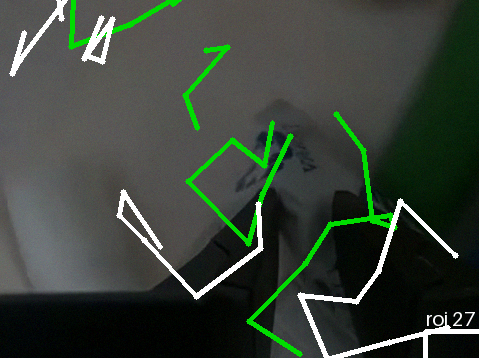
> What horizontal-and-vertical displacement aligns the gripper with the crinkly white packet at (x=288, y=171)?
0.7 centimetres to the left, 1.0 centimetres up
